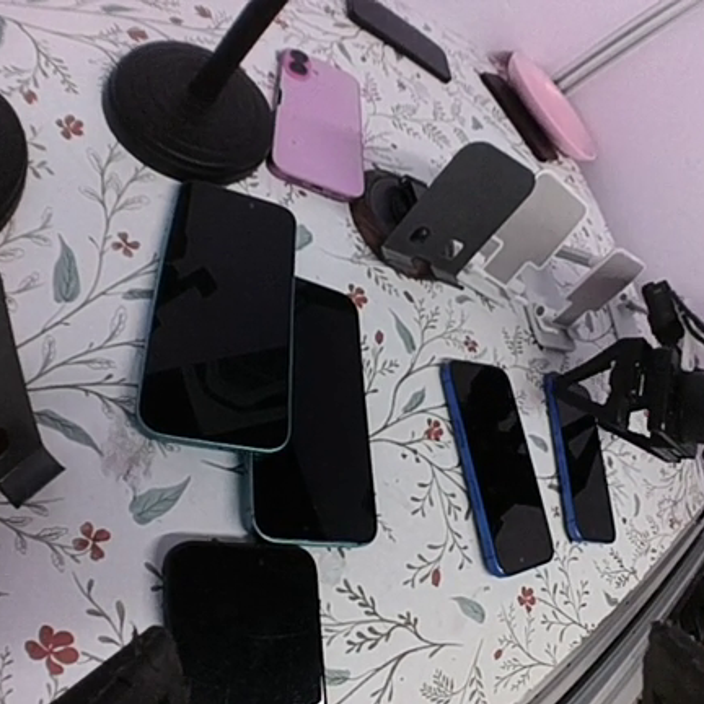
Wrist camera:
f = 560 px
Are the gripper fingertips closer than 0.47 m to the blue-rimmed black-screened phone near x=478, y=395? (yes/no)
Yes.

Is the blue-edged phone near x=217, y=357 leftward or rightward of the gripper? Reply in plain English.
I'm going with left.

How far ahead of the fingertips, along the gripper's axis, is the blue-edged phone near x=217, y=357? Use metres. Reply in plain English.
About 0.162 m along the axis.

